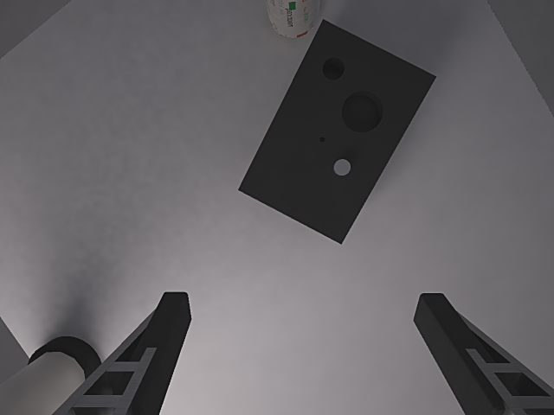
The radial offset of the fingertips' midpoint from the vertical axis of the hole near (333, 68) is 14 centimetres.
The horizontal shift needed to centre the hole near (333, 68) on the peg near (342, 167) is 9 centimetres.
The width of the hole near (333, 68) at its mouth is 2 centimetres.
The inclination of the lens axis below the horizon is 82°.
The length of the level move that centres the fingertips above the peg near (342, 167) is 6 centimetres.
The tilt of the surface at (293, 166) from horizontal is 0°.
